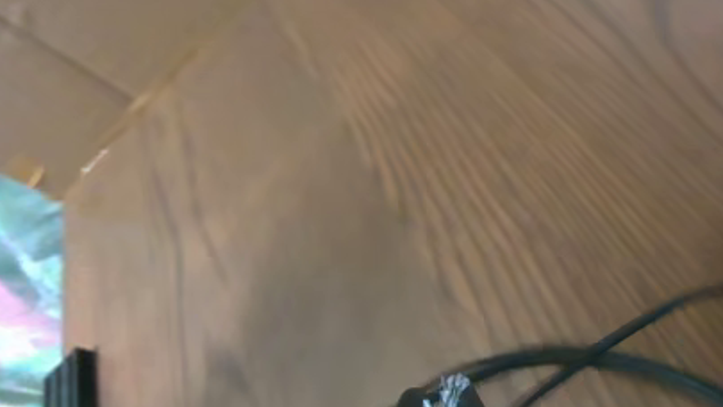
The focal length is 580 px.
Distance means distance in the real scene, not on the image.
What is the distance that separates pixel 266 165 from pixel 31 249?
0.62m

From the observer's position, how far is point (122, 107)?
36.32 inches

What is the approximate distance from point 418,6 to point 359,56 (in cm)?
7.8

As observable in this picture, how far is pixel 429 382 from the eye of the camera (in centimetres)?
37.8

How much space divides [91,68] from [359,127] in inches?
20.20

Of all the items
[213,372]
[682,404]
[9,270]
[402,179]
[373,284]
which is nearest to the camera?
[682,404]

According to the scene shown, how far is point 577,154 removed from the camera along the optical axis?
1.262 feet

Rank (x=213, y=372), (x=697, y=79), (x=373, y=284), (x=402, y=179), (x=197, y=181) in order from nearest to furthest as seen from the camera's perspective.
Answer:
1. (x=697, y=79)
2. (x=373, y=284)
3. (x=402, y=179)
4. (x=213, y=372)
5. (x=197, y=181)

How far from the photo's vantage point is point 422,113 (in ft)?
1.66

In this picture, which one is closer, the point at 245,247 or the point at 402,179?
the point at 402,179

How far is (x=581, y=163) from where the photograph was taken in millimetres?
379

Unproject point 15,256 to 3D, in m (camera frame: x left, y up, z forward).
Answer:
(0.580, -0.091, 1.032)

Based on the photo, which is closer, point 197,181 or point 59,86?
point 197,181

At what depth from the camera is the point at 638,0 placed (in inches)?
16.12

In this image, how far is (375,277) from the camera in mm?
452

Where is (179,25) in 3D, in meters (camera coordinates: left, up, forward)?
(0.257, 0.253, 0.872)

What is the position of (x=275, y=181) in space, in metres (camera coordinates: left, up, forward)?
(0.085, 0.022, 0.603)

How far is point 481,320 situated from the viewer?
375mm

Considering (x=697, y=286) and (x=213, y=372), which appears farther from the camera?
(x=213, y=372)

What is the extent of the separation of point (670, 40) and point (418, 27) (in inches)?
9.84

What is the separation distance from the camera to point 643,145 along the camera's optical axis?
13.99 inches

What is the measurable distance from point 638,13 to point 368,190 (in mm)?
251

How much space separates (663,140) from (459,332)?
180mm
